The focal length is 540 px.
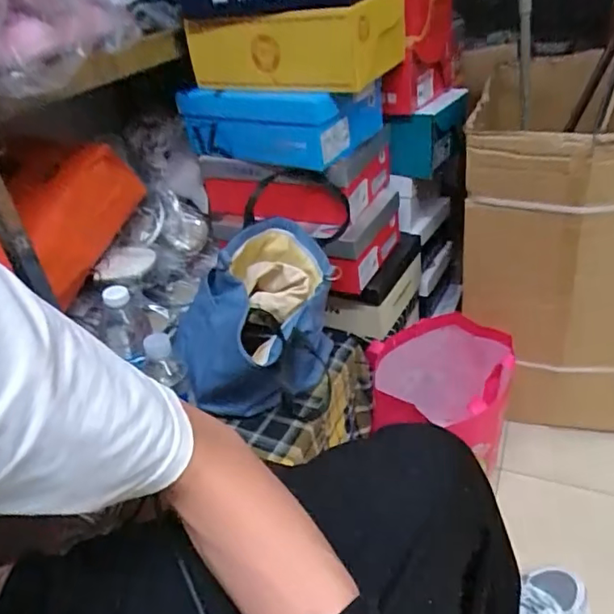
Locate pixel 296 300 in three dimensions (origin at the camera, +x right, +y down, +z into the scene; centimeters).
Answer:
(-1.6, -0.9, 77.2)

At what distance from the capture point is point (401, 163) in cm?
104.0

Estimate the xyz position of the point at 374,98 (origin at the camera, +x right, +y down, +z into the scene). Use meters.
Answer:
(0.113, -0.350, 0.905)

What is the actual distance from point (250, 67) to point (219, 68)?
0.312 ft

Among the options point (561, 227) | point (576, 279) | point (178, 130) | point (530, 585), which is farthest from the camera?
point (178, 130)

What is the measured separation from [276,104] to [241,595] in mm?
707

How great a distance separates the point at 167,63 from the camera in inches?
38.88

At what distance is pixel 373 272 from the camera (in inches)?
39.17

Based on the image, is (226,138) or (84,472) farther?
(226,138)

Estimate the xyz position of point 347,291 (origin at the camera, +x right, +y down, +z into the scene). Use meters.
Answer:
(0.076, -0.029, 1.005)

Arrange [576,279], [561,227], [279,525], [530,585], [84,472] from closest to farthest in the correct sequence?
[84,472], [279,525], [530,585], [561,227], [576,279]

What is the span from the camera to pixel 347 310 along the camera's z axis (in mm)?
1047

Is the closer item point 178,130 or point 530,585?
point 530,585

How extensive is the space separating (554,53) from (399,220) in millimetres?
490

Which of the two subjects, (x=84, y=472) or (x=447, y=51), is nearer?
(x=84, y=472)

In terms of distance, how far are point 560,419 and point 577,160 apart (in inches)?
22.98

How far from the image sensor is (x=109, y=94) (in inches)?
44.92

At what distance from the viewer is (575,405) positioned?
44.32 inches

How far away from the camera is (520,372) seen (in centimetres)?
115.2

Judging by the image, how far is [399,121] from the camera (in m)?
1.021

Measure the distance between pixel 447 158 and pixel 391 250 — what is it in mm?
214

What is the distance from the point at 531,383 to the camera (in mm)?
1159

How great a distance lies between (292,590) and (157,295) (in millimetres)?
774
